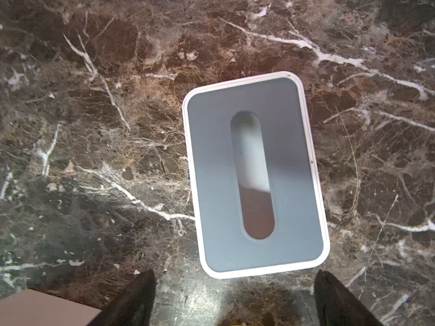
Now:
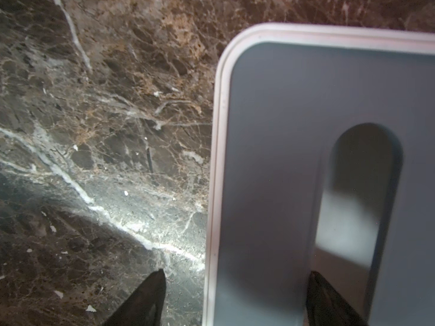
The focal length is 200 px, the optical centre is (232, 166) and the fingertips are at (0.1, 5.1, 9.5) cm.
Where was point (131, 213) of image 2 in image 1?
[156, 199]
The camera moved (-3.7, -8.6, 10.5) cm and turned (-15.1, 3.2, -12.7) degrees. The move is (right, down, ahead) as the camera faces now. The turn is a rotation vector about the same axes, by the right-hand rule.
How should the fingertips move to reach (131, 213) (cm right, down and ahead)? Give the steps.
Same point in image 1: (156, 199)
Lens distortion: small
With the camera's turn undone = (156, 199) rotated by (15.1, -3.2, 12.7) degrees = (143, 127)
Disparity in y = 127 - 213 = -86 px
Pixels from centre = 127 - 166 = -39 px
Depth = (focal length * move down - pixels from centre * move ahead) / disparity = (200 * (-8.6) - (-39) * 10.5) / (-86) = (-1720 - (-409.5)) / (-86) = -1310.5 / (-86) = 15.2 cm
Right of the camera ≈ -7.7 cm
Down from the camera ≈ 3.3 cm
Offset = (right, down, depth) - fingertips = (-7.7, 3.3, 15.2) - (0.1, 5.1, 9.5) = (-7.8, -1.8, 5.7) cm
Between the fingers? no
